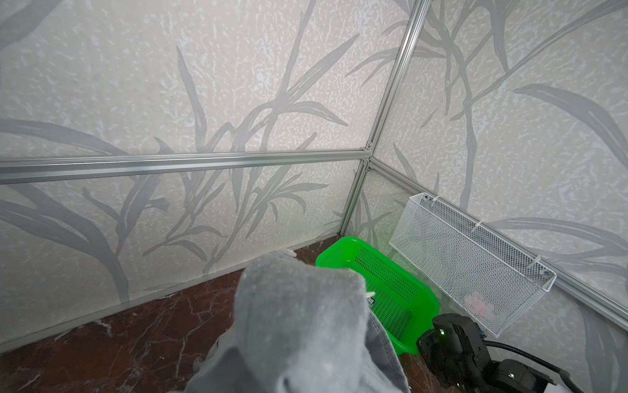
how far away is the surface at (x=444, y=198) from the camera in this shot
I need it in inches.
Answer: 27.6 in
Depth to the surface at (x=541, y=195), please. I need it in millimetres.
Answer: 529 mm
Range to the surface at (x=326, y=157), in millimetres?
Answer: 742 mm
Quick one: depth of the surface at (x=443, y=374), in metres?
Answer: 0.453 m
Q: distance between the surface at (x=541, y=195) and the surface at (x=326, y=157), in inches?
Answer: 22.0 in
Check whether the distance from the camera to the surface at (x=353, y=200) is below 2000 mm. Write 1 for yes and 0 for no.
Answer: 1
